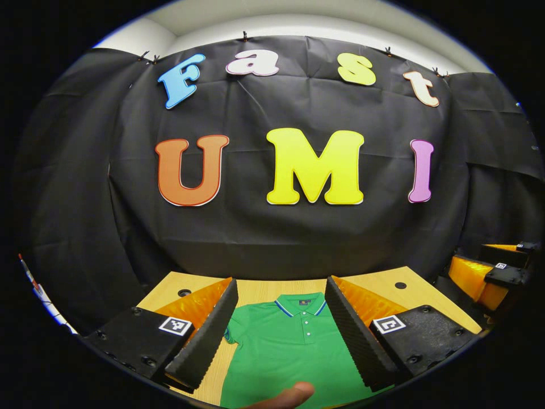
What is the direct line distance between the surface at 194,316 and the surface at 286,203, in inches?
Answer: The distance is about 20.6 in.
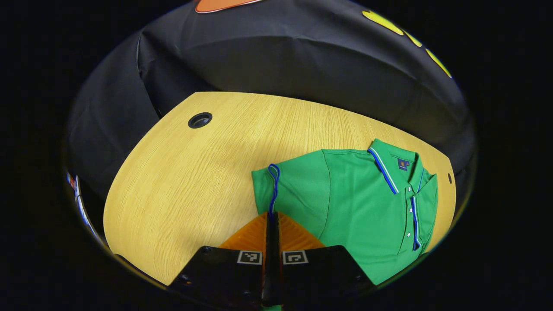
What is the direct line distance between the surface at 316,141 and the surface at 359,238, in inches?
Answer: The distance is about 7.0 in.
